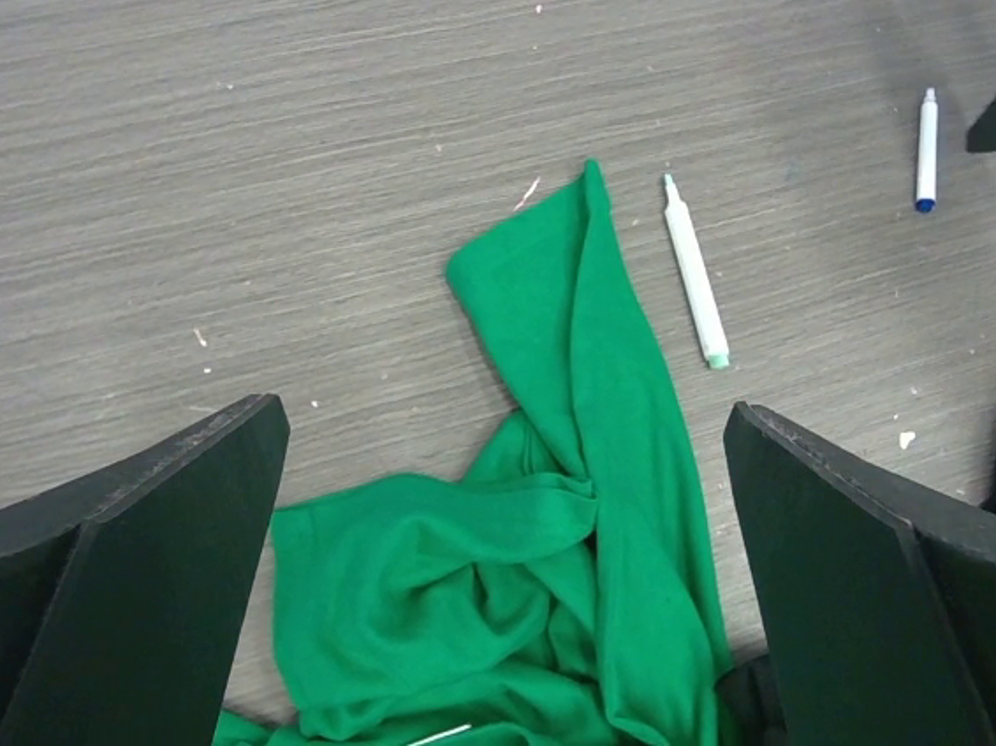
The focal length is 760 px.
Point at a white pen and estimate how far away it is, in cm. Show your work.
Location: (676, 213)
Opposite edges: (665, 174), (721, 369)
Size in the image = √((721 − 665)² + (369 − 174)²) = 203 px
Real size ≈ 11.3 cm
Depth = focal length × real size ÷ size in the image = 760 × 11.3 ÷ 203 = 42.3 cm
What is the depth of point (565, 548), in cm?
32.7
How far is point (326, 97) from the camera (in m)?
0.42
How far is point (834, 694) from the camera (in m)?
0.10
